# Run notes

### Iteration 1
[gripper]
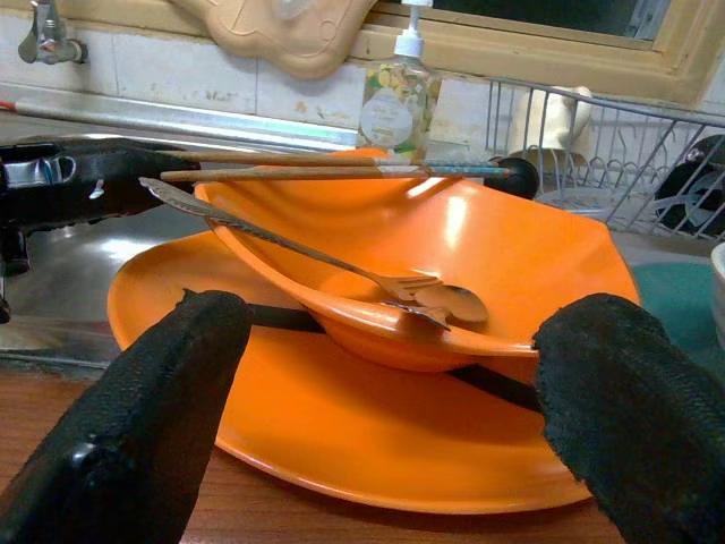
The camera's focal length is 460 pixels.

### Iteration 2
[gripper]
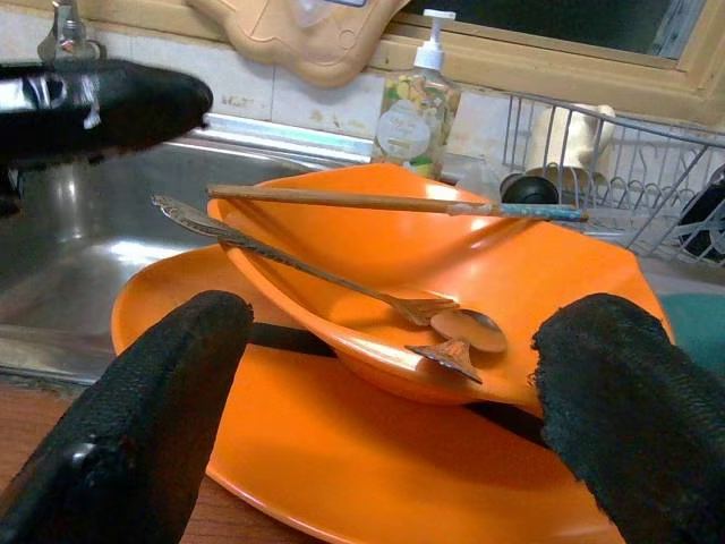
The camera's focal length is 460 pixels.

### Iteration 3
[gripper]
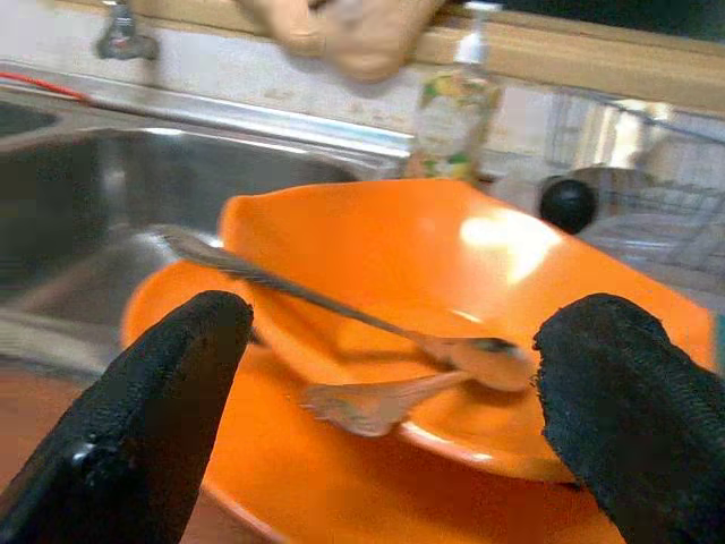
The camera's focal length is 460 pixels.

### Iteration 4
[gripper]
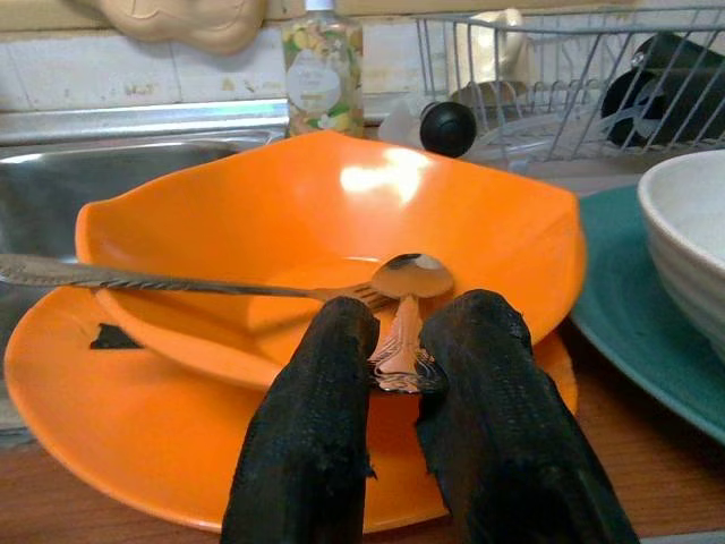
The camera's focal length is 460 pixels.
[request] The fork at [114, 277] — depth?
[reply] ~15.3 centimetres.
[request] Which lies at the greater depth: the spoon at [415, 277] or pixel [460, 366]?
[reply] The spoon at [415, 277].
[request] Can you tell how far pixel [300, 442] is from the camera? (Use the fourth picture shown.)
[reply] ~5.9 centimetres.
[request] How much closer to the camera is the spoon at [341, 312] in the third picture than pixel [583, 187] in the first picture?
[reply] 30.8 centimetres.
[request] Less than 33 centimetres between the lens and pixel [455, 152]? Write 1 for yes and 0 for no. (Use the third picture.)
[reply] 0
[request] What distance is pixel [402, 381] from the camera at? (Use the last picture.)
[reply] ~9.3 centimetres.
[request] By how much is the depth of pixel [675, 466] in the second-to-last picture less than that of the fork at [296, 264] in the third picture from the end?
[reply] 12.6 centimetres.
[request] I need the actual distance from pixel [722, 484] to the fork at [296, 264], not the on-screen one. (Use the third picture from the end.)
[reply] ~15.4 centimetres.
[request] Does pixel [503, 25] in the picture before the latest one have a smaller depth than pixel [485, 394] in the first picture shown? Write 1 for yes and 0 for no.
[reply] 0
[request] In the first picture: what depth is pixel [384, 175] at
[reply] ~25.6 centimetres.
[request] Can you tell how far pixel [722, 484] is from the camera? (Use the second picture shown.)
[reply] ~5.6 centimetres.
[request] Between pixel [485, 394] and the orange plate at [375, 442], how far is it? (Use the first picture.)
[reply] ~5.5 centimetres.
